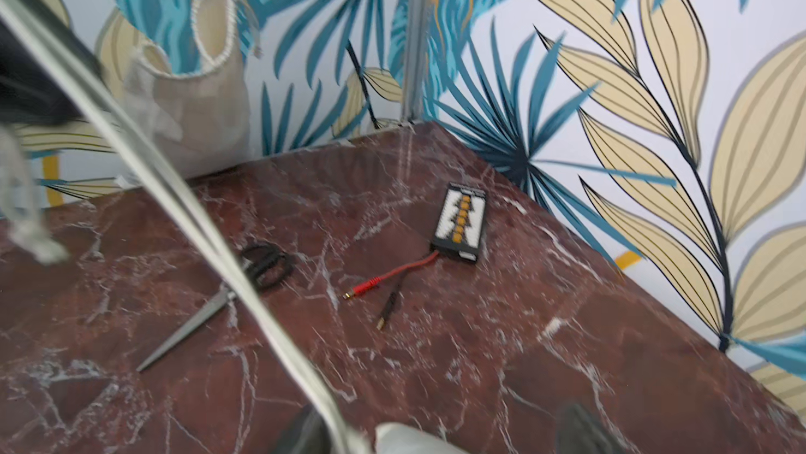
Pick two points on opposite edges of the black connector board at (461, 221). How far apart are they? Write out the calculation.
True span ≈ 6.6 cm
Opposite edges: (440, 214), (483, 228)
Span in pixels = √((483 - 440)² + (228 - 214)²) = 45 px
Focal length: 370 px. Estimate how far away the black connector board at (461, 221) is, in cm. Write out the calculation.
Distance from the camera = focal length × true span / span in pixels = 370 × 6.6 / 45 = 54.3 cm
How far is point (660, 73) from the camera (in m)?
0.435
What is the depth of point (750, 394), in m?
0.417
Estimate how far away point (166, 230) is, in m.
0.463
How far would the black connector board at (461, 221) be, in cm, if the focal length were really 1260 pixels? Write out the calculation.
Distance from the camera = focal length × true span / span in pixels = 1260 × 6.6 / 45 = 184.8 cm
